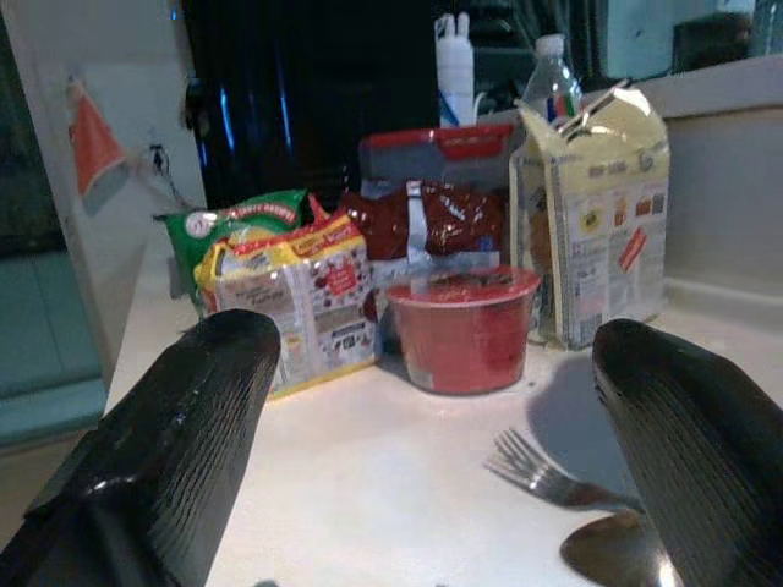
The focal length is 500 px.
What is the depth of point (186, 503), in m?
0.064
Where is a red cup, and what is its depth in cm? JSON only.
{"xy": [463, 323], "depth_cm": 36.7}
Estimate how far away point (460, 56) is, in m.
0.624
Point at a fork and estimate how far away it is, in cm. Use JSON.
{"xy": [518, 464], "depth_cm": 29.5}
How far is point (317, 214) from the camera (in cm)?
46.0
